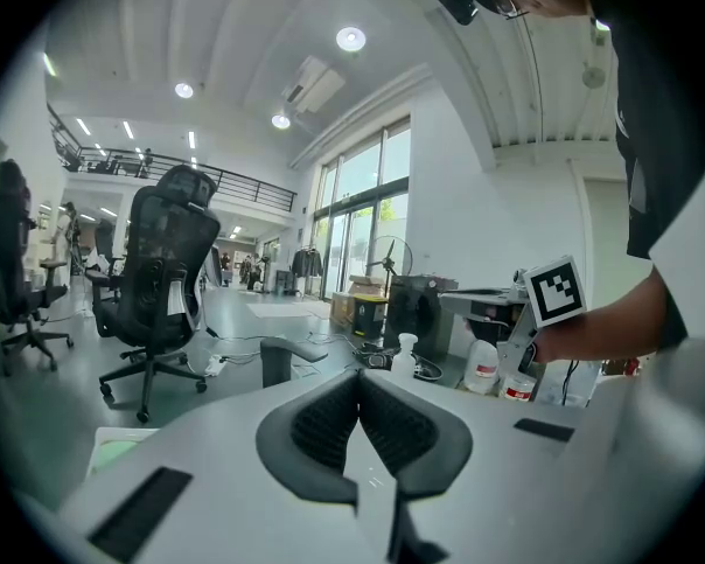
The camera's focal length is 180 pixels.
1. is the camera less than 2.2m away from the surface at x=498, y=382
yes
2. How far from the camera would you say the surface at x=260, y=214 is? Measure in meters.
roughly 5.50m
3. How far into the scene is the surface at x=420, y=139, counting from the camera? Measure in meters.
roughly 2.59m
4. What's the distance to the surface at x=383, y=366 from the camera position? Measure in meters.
roughly 1.45m
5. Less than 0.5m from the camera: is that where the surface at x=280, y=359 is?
yes
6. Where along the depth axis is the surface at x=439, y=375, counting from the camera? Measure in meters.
roughly 1.25m
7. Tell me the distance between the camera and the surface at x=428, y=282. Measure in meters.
roughly 1.65m
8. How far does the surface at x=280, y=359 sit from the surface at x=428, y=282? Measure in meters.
roughly 1.67m
